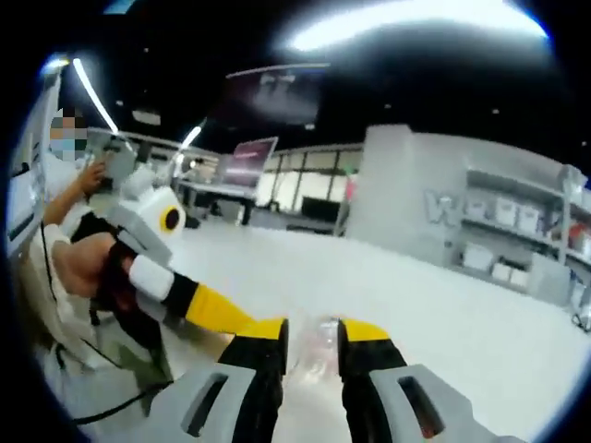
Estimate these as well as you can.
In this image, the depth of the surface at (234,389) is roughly 0.04m.
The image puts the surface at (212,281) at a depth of 0.24m.
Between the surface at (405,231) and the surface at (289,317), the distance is 2.80m.
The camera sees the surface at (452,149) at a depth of 2.14m.
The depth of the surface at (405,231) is 2.60m.
